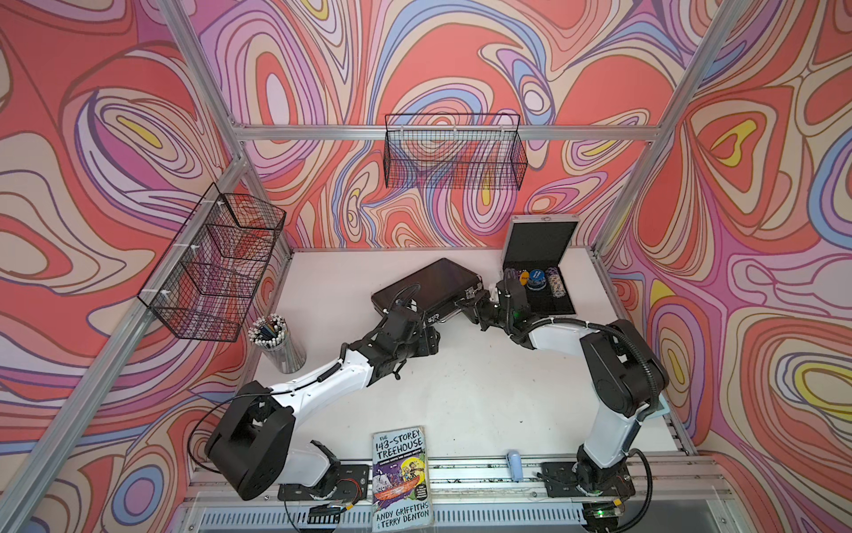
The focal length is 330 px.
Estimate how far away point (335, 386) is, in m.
0.512
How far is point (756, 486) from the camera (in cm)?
67.3
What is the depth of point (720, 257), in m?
0.738
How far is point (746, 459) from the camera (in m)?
0.690
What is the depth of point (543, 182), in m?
1.050
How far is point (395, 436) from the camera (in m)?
0.790
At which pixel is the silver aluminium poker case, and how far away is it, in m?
(537, 246), 1.054 m
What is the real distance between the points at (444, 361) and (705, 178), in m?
0.794
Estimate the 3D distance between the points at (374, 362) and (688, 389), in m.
0.822
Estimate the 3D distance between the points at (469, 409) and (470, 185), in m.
0.688
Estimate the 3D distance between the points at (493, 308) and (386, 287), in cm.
30.7
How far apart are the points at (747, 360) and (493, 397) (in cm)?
55.1
